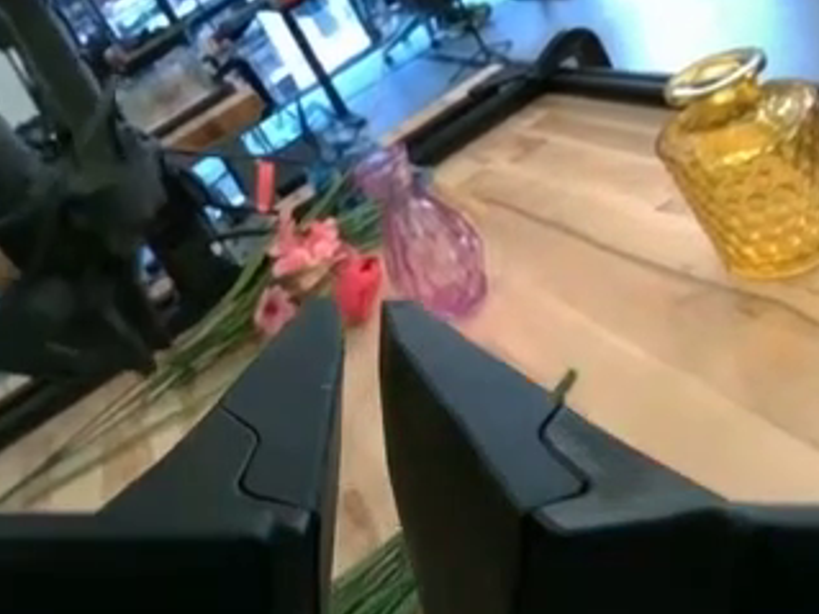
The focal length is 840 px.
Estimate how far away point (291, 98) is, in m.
4.35
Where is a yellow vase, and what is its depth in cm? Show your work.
Pixel: (743, 147)
Opposite edges: (721, 56), (779, 277)
Size in the image = √((779 - 721)² + (277 - 56)²) = 228 px
Physical size ≈ 10.7 cm
Distance = focal length · physical size / size in the image = 840 · 10.7 / 228 = 39.4 cm
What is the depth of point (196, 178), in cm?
75.8
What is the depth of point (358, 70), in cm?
445.0
